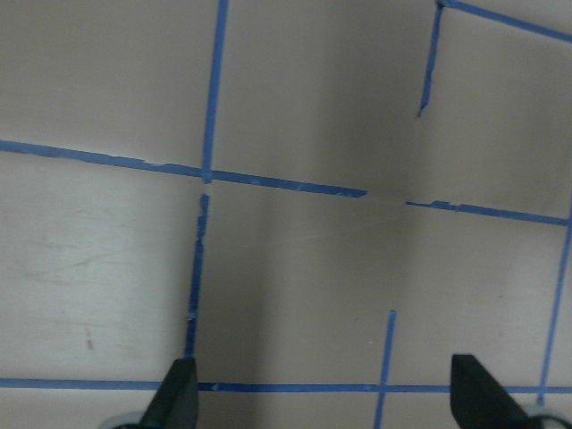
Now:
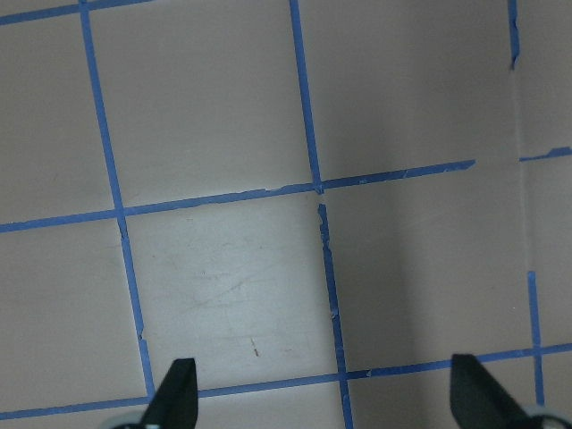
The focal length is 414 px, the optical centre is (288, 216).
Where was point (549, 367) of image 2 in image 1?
[389, 405]
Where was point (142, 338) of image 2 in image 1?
out of view
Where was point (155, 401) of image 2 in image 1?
on the gripper
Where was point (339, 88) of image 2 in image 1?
[254, 77]
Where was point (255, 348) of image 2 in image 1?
[89, 339]
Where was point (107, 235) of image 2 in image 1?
out of view
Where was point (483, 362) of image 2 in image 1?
[330, 392]
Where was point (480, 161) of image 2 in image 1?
[371, 194]
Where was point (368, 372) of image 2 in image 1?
[214, 385]
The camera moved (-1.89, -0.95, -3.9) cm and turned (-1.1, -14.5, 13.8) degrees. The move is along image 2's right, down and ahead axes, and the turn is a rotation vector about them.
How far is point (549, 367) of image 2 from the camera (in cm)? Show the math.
In image 1: (389, 405)
Lens distortion: small
Corrected for the turn = (389, 405) rotated by (1.1, 14.5, -13.8) degrees = (556, 371)
Shift in x = 556 − 549 = 7 px, too small to triangulate
Estimated depth ≈ 51.3 cm
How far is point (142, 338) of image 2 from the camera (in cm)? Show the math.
In image 1: out of view, so can't triangulate
Estimated depth ≈ 51.6 cm
